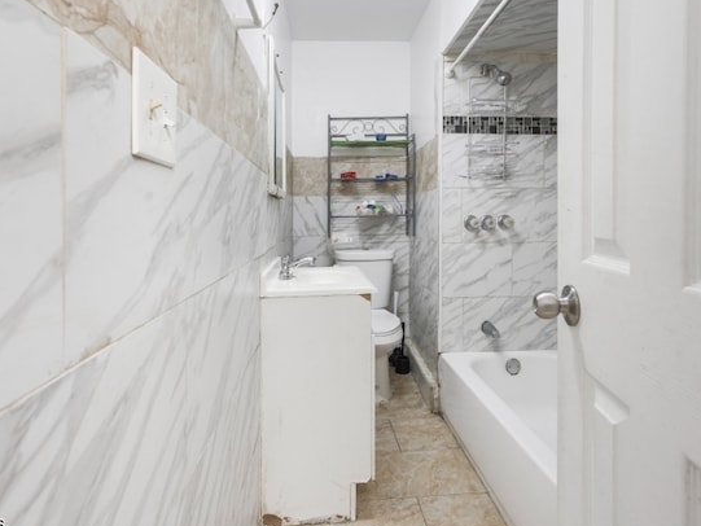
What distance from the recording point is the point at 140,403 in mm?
572

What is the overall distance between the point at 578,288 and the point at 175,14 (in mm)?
813

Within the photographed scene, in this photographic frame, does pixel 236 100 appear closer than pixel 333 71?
Yes

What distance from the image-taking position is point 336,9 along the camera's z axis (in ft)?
8.68

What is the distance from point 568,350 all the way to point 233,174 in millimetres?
851

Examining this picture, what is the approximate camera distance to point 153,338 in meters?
0.61

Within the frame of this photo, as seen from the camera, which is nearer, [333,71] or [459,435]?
[459,435]

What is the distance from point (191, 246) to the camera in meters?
0.77

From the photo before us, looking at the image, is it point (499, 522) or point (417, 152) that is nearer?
point (499, 522)

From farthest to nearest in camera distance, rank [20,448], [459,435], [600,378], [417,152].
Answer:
[417,152]
[459,435]
[600,378]
[20,448]

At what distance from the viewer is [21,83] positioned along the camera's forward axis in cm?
34

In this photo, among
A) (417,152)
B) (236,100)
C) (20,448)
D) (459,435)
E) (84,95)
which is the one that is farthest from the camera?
(417,152)

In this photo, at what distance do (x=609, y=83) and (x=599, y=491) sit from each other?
633 millimetres

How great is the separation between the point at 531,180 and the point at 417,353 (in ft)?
4.30

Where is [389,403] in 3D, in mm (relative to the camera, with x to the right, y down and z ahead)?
(229, 828, 2566)

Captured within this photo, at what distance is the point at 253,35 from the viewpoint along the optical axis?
1.47m

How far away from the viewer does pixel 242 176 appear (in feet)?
4.00

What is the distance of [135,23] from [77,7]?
0.48ft

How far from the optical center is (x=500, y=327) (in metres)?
2.42

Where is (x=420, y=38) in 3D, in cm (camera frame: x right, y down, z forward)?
(45, -145, 279)

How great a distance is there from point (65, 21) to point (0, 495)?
41 cm

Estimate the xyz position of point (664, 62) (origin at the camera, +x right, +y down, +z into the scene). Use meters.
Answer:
(0.39, -0.25, 0.53)

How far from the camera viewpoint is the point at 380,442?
2.12 m
